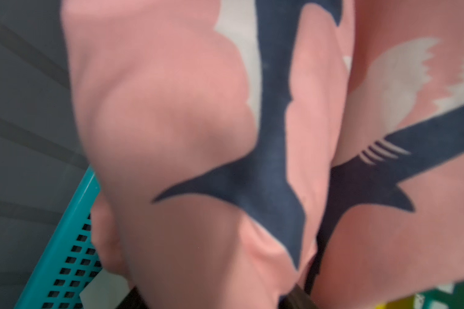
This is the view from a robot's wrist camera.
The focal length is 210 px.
(1) Give the distance from the end effector fingertips to the cloth seen at (224, 107). No need to be exact.
Solution: 78 mm
